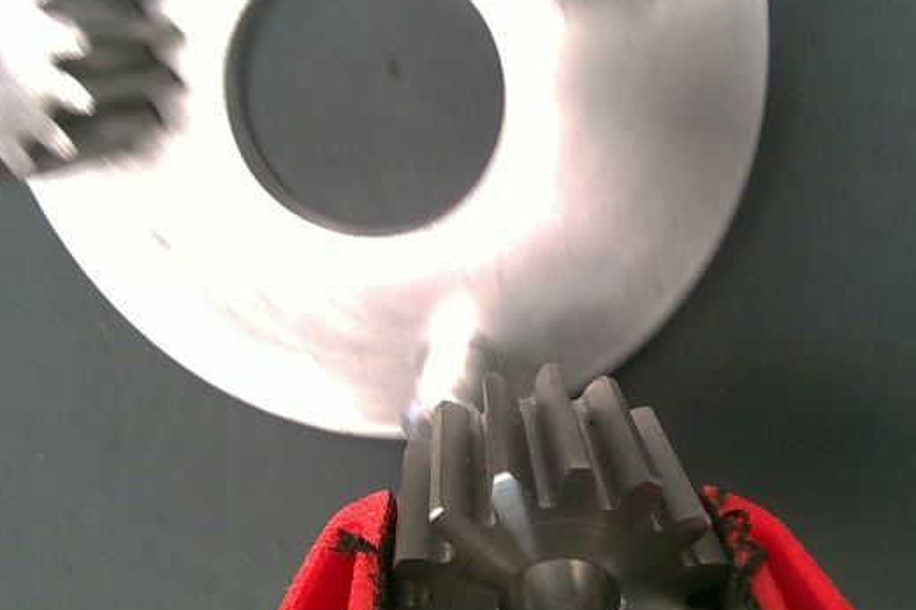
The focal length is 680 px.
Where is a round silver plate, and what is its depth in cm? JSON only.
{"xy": [598, 210], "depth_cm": 13.1}
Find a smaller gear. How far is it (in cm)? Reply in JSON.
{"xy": [559, 551], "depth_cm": 8.0}
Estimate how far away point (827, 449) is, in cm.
15.7
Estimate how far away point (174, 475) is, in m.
0.17
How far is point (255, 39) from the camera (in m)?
0.13
